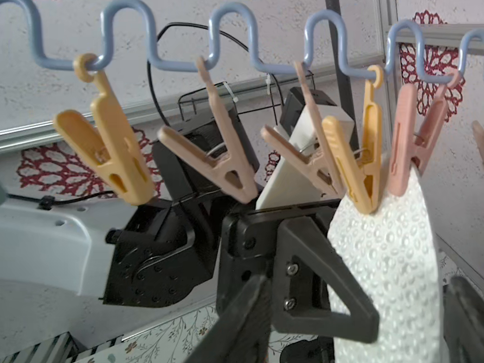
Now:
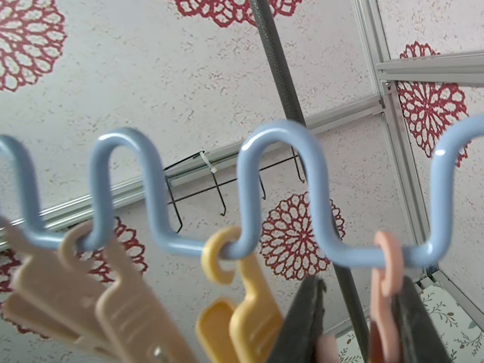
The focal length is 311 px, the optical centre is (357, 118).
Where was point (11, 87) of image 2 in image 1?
out of view
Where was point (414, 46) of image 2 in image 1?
[424, 14]
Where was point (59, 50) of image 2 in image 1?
out of view
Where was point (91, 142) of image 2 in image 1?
[124, 58]
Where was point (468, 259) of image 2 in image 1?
[442, 201]
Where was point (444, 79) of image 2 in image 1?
[447, 44]
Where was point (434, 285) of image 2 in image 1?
hidden
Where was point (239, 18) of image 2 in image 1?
out of view
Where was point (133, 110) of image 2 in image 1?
[164, 34]
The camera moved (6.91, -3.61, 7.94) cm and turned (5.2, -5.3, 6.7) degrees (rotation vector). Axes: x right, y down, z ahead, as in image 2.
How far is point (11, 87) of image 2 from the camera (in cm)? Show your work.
Same point in image 1: out of view, so can't triangulate
Depth by eye: about 45.6 cm
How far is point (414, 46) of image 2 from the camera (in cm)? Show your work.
Same point in image 1: (424, 14)
Lens distortion: small, but non-square pixels can throw off triangulation
Depth by eye: about 51.5 cm
